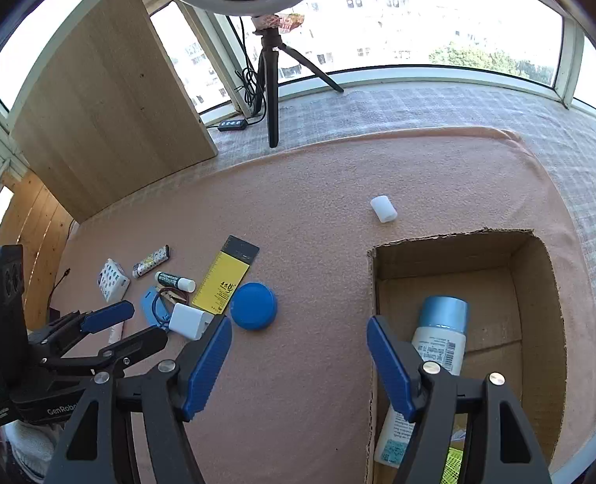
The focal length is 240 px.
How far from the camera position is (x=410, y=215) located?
0.801 ft

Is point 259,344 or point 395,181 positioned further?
point 395,181

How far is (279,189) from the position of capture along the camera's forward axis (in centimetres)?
31.1

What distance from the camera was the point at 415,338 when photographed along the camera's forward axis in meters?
0.16

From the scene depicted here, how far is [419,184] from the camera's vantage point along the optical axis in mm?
258

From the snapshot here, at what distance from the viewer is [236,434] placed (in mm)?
183

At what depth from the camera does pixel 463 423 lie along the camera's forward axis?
0.427 feet

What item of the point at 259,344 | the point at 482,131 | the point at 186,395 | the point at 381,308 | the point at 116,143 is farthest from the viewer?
the point at 116,143

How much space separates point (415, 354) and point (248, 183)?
30.9 centimetres

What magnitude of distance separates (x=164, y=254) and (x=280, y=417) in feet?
0.85

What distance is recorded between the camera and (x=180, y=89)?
0.29 meters

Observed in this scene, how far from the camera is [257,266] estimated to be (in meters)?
0.27

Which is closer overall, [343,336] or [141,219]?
[343,336]

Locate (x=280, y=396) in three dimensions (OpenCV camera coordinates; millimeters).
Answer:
(-17, 144, 195)

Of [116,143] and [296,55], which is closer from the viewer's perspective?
[296,55]

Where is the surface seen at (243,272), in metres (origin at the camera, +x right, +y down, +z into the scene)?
(-0.062, 0.034, 0.267)

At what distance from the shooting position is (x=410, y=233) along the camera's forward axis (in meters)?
0.23

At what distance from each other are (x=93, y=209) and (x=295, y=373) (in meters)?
0.64

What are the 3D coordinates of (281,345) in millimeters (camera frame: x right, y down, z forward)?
(-16, 100, 219)

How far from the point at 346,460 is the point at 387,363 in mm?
165

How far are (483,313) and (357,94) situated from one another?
400 mm

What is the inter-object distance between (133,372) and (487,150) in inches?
23.44

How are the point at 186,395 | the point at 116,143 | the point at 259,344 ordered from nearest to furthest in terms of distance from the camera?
the point at 186,395, the point at 259,344, the point at 116,143
